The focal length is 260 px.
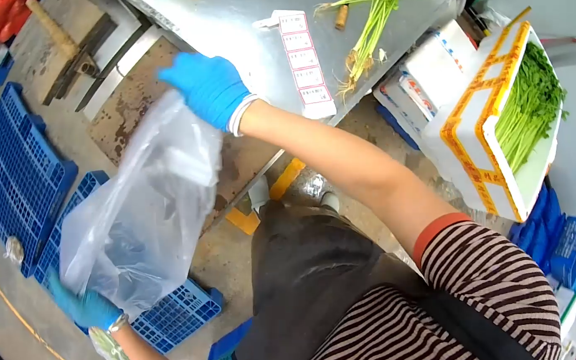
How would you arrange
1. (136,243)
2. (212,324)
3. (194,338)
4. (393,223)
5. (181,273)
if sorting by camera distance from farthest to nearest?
(212,324), (194,338), (136,243), (181,273), (393,223)

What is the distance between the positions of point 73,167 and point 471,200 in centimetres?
205.3

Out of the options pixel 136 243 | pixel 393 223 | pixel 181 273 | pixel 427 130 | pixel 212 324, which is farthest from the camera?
pixel 212 324

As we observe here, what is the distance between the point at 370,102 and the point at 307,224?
3.214ft

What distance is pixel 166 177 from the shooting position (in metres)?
0.553

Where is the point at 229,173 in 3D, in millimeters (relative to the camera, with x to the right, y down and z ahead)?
(-190, -20, 817)

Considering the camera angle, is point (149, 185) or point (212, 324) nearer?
point (149, 185)

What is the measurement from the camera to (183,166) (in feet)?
1.106

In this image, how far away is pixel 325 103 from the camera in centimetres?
59.1

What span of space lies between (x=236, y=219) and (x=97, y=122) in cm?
89.0

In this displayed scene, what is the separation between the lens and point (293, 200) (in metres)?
1.533

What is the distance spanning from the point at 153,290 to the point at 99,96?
0.813 m

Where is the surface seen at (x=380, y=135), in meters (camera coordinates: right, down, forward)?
(0.557, -0.274, 1.476)

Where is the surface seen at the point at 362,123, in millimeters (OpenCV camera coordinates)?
(440, -336, 1458)

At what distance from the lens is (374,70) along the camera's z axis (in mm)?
610

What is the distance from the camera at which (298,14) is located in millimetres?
562

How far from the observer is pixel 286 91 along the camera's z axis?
0.584 meters

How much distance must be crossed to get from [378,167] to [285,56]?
16.12 inches

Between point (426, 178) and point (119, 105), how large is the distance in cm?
174.6

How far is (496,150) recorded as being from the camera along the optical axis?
51.1 cm

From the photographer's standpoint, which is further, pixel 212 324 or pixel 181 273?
pixel 212 324

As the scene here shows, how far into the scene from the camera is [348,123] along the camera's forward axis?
1.441 metres

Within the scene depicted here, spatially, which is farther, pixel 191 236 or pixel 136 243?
pixel 136 243
